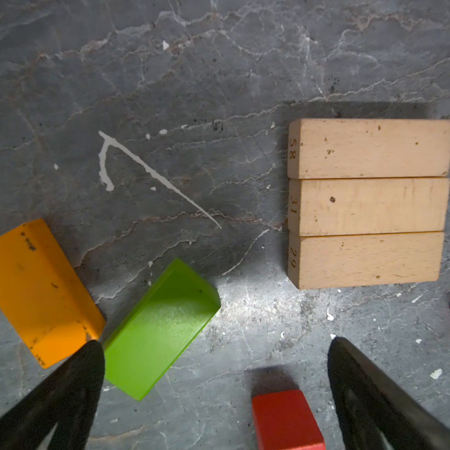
If I tell the robot to shift its gripper rightward in the camera frame, will that help it reach the orange block at 21,266?
=> No
The arm nudges the tan block at 333,147 directly toward the green block at 178,305. In which image direction does the tan block at 333,147 move, right or left?
=> Left
If a tool must reach the tan block at 333,147 from the side facing the green block at 178,305, is that left or right, from the camera's view?
=> Left
Suppose someone nudged the orange block at 21,266 farther from the gripper. In the camera's view, would it shift left or right?
=> Left
